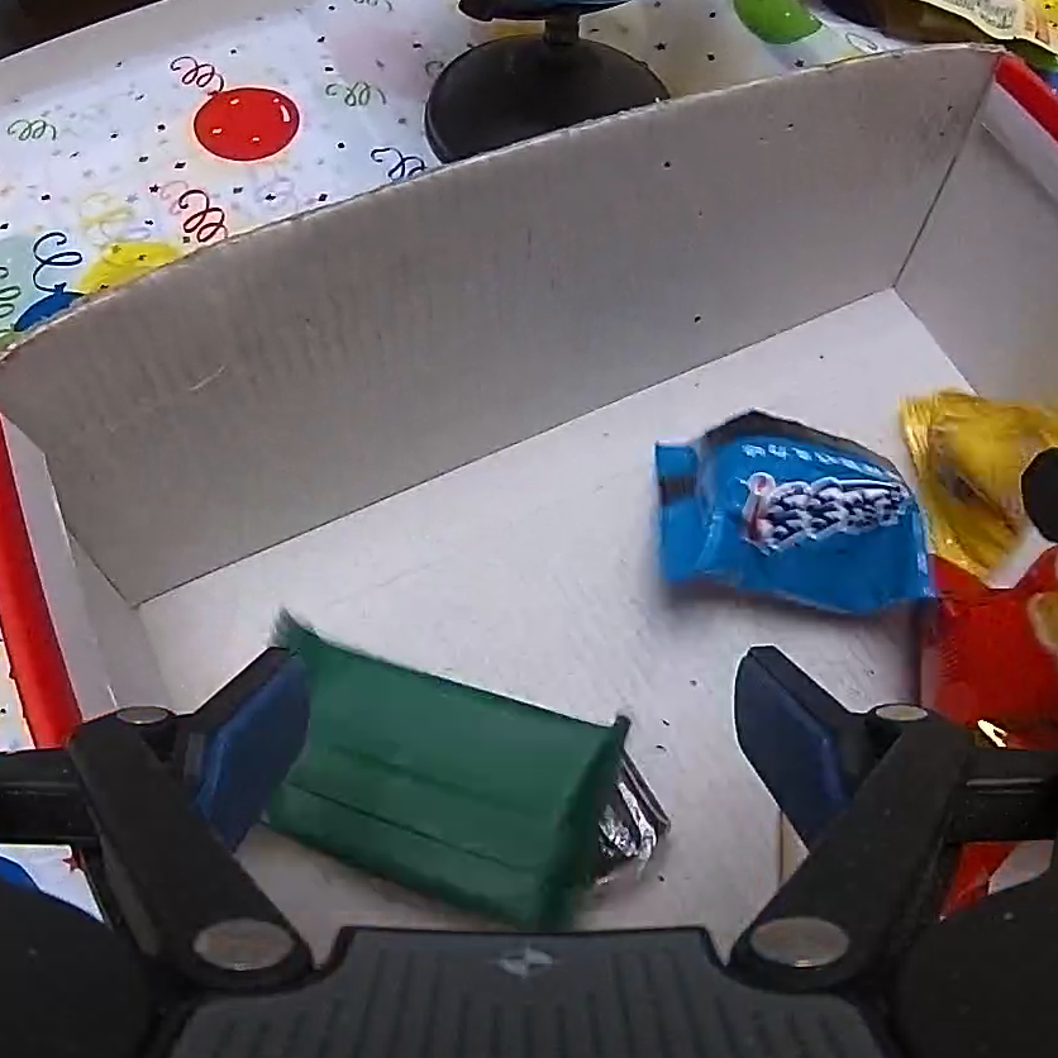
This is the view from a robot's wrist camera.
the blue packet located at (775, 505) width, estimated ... 2 inches
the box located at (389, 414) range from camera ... 9 inches
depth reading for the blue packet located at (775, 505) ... 9 inches
